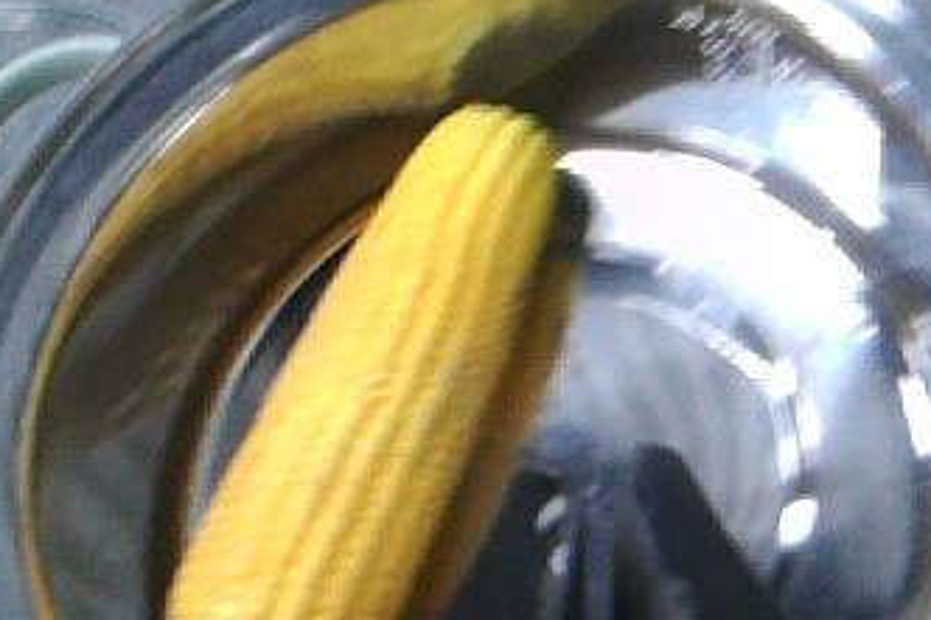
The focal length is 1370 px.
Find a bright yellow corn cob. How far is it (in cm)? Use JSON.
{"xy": [298, 573], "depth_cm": 29.5}
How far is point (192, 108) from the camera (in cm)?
33.5
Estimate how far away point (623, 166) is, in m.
0.39
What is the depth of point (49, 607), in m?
0.28
